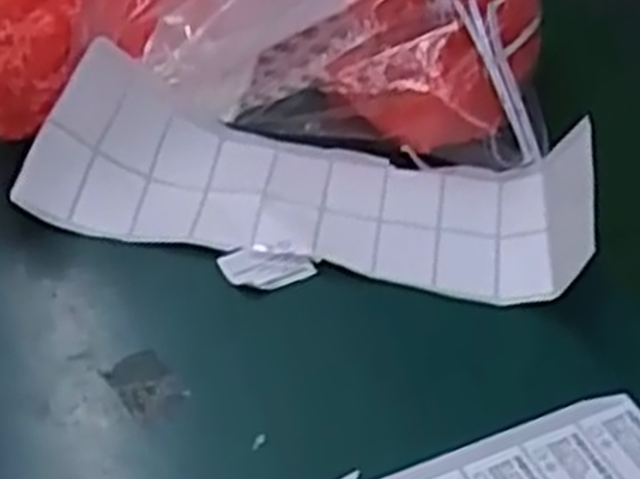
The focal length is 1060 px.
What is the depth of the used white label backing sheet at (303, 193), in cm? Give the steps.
Edges: (35, 138), (597, 229)
True size: about 28.4 cm
Size in the image = sqrt((597 - 35)^2 + (229 - 138)^2) = 569 px
Distance = focal length * true size / size in the image = 1060 * 28.4 / 569 = 52.9 cm
